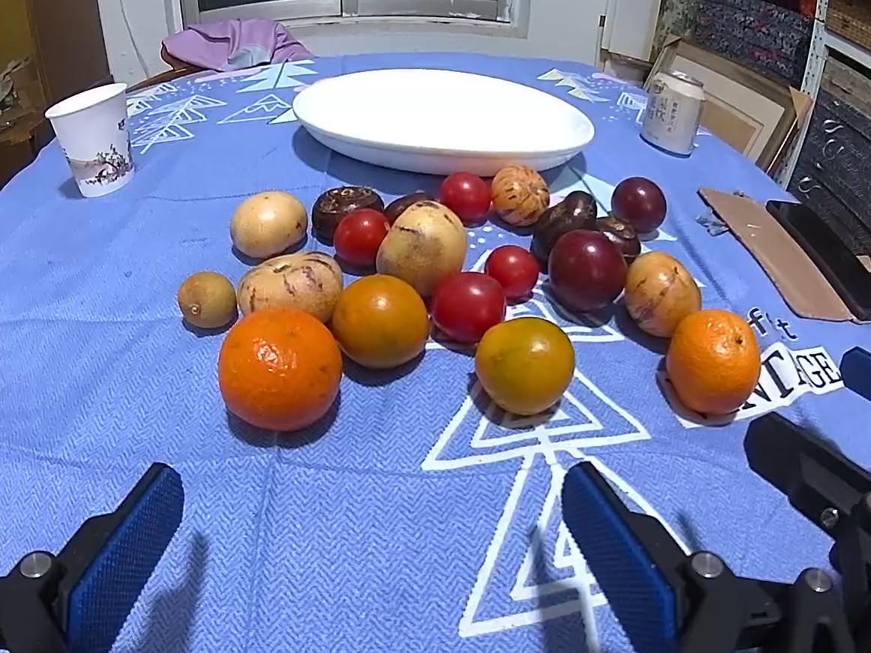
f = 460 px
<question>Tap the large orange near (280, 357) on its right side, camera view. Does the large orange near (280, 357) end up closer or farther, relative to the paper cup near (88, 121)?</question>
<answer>Closer</answer>
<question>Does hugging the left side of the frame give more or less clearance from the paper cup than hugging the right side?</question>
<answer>Less</answer>
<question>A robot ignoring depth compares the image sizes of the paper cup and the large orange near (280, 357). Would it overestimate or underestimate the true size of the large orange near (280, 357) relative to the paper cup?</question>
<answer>Overestimate</answer>
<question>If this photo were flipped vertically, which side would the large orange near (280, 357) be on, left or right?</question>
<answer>Left</answer>
